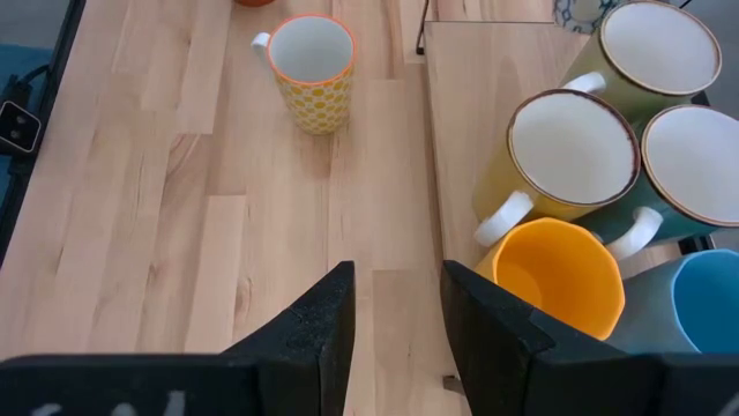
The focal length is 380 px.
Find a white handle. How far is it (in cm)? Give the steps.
Pixel: (501, 221)
Opposite edges: (479, 242), (528, 195)
Size in pixels = √((528 - 479)² + (242 - 195)²) = 68 px
True size ≈ 4.9 cm
Distance = focal length · true size / size in pixels = 380 · 4.9 / 68 = 27.4 cm
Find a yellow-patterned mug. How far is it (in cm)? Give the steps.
Pixel: (308, 47)
Opposite edges: (281, 91), (354, 48)
Size in pixels = √((354 - 281)² + (91 - 48)²) = 85 px
True size ≈ 8.3 cm
Distance = focal length · true size / size in pixels = 380 · 8.3 / 85 = 37.1 cm
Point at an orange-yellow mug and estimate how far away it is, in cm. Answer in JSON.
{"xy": [547, 264], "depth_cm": 31.2}
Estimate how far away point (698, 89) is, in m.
0.285
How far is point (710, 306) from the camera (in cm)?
29.8
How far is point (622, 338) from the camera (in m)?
0.298
